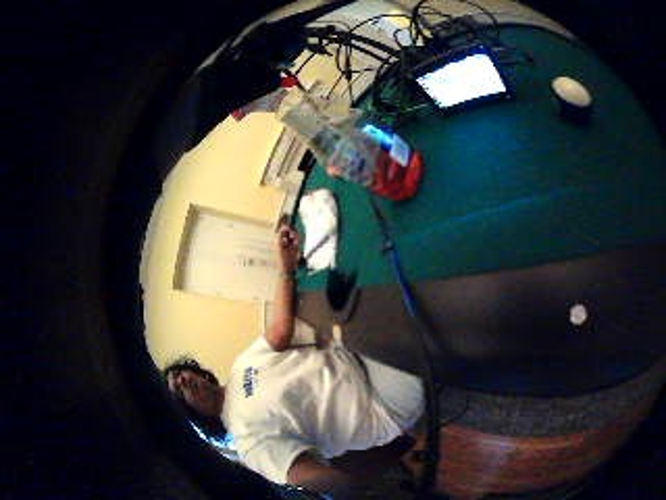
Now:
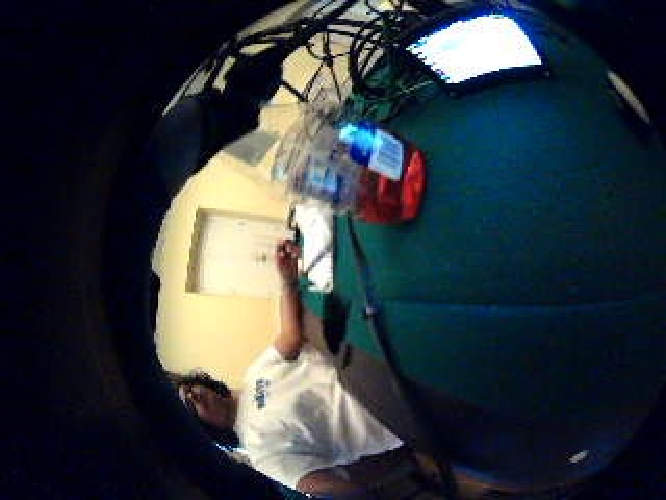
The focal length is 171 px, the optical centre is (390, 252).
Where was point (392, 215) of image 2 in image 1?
[397, 193]
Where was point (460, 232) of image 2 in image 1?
[446, 198]
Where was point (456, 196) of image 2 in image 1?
[443, 178]
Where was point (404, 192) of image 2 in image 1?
[407, 177]
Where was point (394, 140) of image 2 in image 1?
[401, 140]
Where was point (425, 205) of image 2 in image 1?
[421, 186]
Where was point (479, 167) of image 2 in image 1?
[458, 160]
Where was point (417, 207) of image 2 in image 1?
[414, 189]
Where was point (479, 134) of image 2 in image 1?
[459, 140]
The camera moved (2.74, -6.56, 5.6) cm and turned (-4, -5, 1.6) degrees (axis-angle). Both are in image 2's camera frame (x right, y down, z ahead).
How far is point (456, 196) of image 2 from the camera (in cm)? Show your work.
In image 1: (443, 178)
Lens distortion: too large to triangulate
Depth by eye ≈ 13.5 cm
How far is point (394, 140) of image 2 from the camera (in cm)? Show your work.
In image 1: (401, 140)
Lens distortion: too large to triangulate
Depth by eye ≈ 13.4 cm
